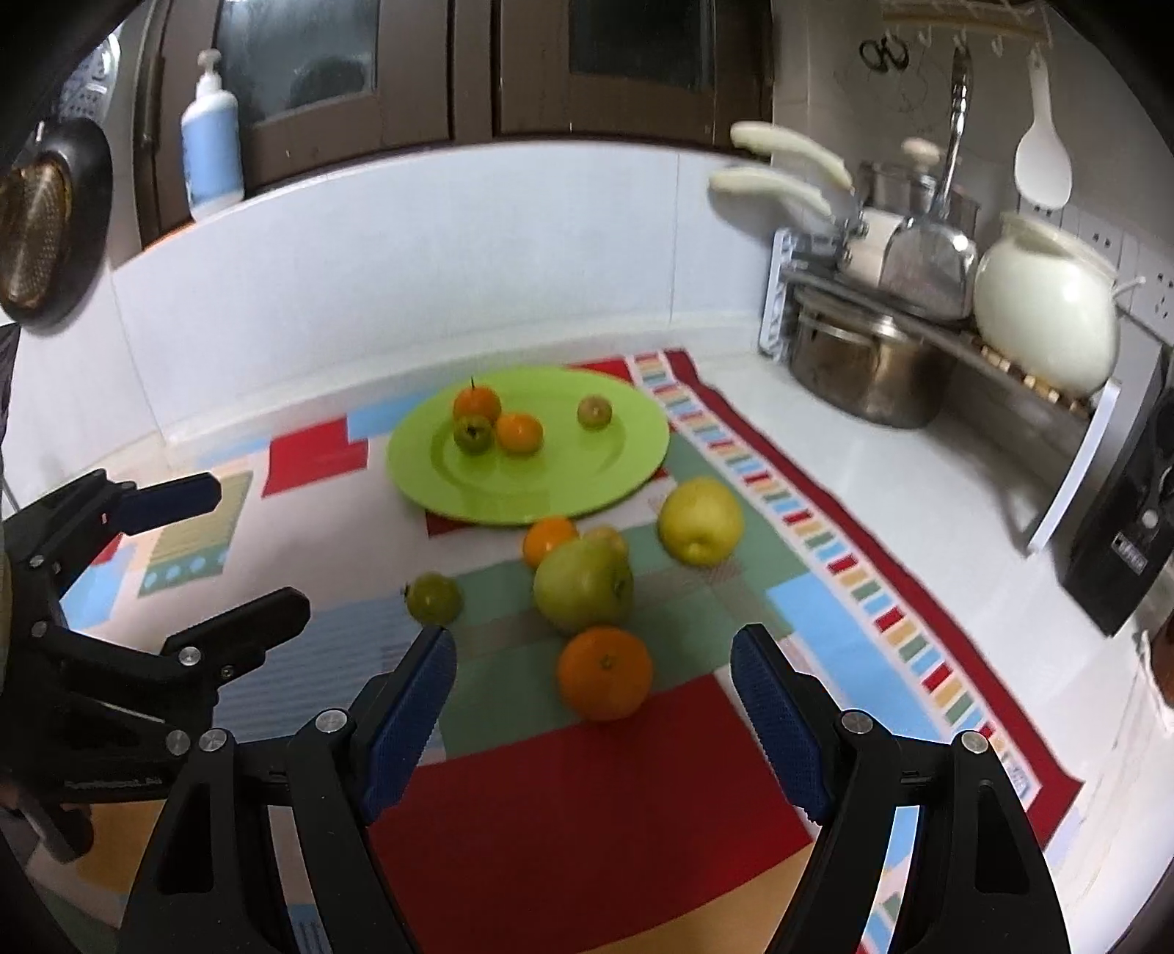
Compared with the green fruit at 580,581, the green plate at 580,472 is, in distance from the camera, farther.
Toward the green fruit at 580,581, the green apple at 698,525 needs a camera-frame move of 6.3 centimetres left, 2.4 centimetres down and 3.8 centimetres back.
